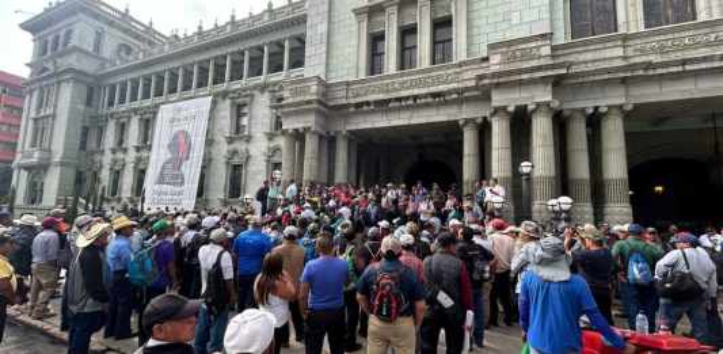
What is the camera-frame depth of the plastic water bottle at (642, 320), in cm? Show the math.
Edges: (641, 310), (642, 333)
Actual span across the view ~ 26.9 cm
Apparent span = sqrt((642 - 641)**2 + (333 - 310)**2) = 23 px
Focal length ~ 370 px
Distance = focal length * actual span / apparent span = 370 * 26.9 / 23 = 432.7 cm
